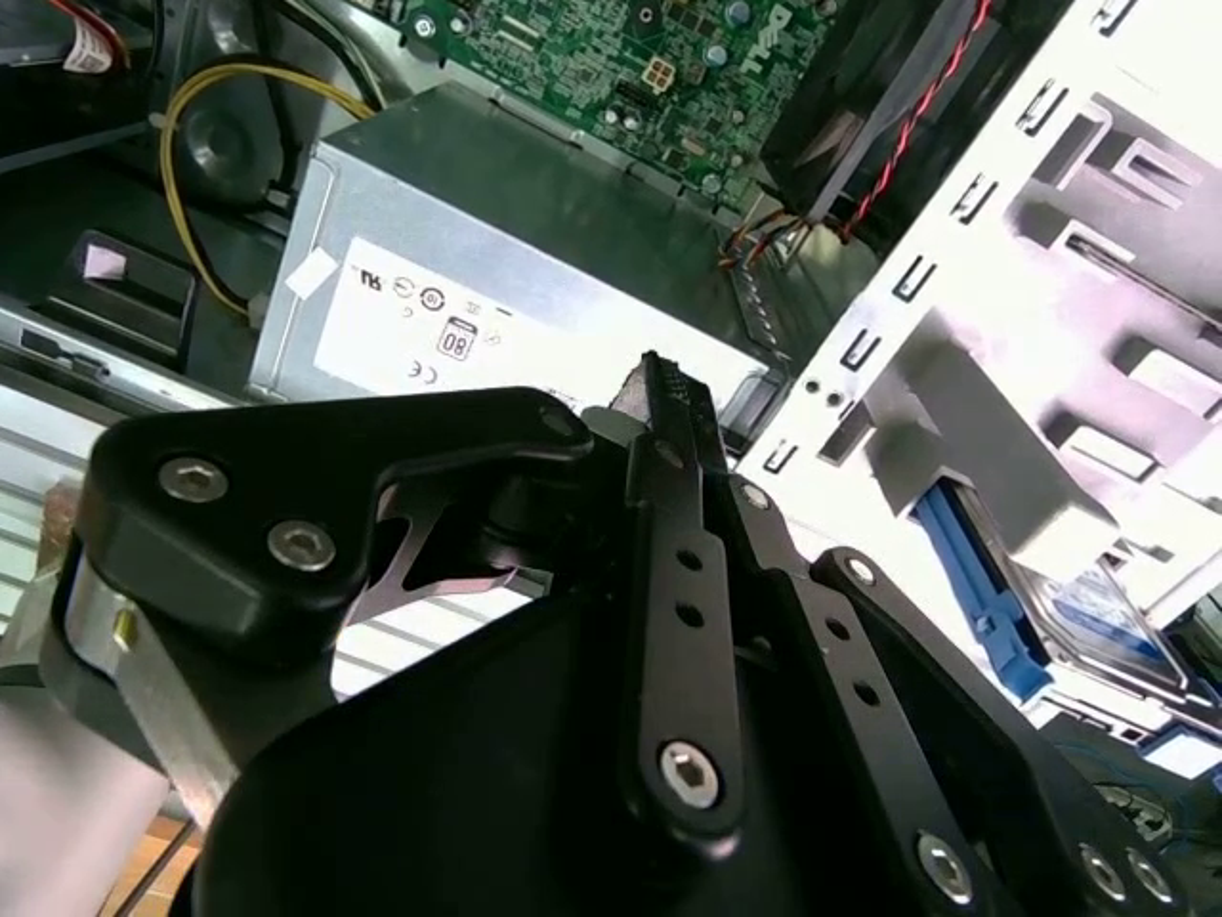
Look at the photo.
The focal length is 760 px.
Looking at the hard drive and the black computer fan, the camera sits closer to the black computer fan.
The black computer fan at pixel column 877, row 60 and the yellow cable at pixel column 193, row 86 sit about 9.3 inches from each other.
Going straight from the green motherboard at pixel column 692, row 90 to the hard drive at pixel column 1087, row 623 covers 10.7 inches.
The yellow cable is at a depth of 10.8 inches.
